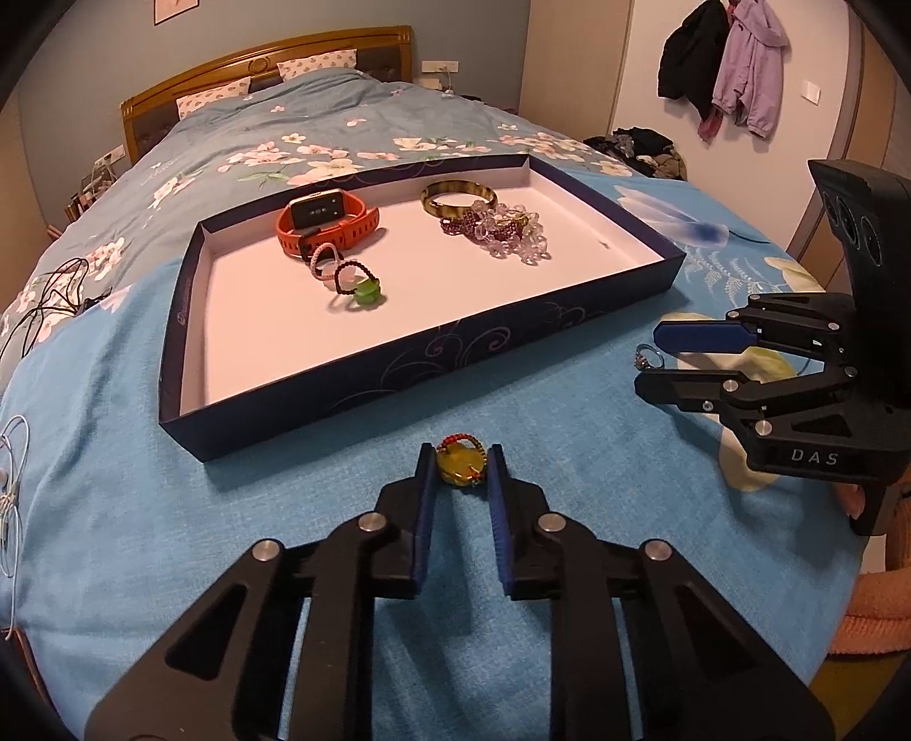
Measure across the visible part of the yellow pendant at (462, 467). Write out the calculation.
Real span ≈ 2.0 cm
Opposite edges: (462, 433), (462, 487)
Span in pixels = 487 − 433 = 54 px
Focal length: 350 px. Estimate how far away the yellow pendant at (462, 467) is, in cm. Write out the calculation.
Depth = focal length × real span ÷ span in pixels = 350 × 2.0 ÷ 54 = 13.0 cm
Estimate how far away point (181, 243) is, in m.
0.323
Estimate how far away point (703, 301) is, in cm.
21.1
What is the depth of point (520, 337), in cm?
16.2
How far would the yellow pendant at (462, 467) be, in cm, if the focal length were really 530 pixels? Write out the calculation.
Depth = focal length × real span ÷ span in pixels = 530 × 2.0 ÷ 54 = 19.6 cm
